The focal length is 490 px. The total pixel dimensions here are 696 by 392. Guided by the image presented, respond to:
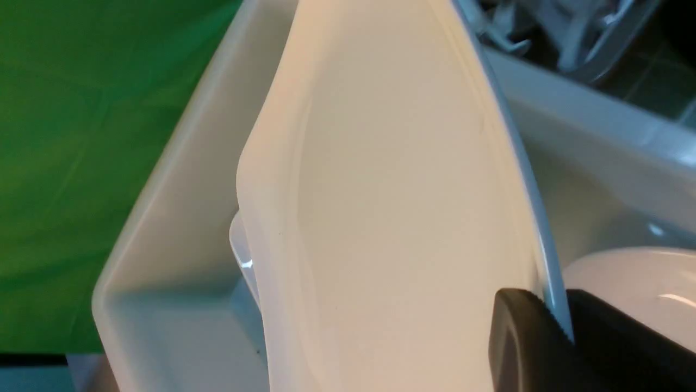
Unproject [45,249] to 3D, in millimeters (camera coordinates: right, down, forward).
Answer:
(-273, 42, 443)

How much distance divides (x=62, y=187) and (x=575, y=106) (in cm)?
40.0

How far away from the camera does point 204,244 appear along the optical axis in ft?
1.683

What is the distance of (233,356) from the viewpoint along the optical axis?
499mm

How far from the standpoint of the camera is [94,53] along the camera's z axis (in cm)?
38.5

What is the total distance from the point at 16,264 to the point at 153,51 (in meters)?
0.224

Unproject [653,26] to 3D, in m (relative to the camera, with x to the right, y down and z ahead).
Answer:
(0.212, -0.122, 0.343)

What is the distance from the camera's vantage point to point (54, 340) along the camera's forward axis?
1.672 ft

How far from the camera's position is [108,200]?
45.2 cm

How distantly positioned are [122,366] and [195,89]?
0.255 m

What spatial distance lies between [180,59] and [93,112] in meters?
0.084

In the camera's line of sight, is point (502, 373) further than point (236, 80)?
No

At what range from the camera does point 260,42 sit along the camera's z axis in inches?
16.98

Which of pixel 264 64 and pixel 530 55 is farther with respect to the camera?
pixel 264 64

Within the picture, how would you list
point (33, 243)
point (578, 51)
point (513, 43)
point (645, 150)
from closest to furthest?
point (645, 150) → point (578, 51) → point (513, 43) → point (33, 243)

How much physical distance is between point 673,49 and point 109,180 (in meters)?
0.458

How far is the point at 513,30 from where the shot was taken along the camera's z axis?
37.1 centimetres

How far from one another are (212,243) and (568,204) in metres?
0.345

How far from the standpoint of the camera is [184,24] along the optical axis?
41.5 centimetres

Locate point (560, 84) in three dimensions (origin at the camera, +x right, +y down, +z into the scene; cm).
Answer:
(10.5, -5.9, 24.7)

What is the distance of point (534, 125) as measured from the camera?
0.981ft

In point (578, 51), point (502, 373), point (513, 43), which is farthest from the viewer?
point (513, 43)

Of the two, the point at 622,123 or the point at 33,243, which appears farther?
the point at 33,243
